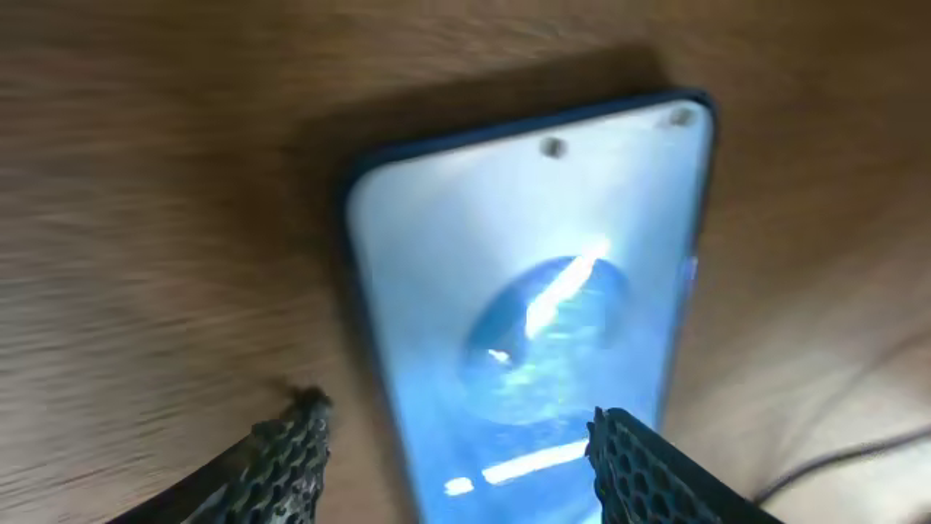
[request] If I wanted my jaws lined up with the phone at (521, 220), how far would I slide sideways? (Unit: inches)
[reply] right 0.4
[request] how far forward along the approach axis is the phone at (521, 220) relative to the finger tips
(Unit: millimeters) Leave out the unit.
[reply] 10
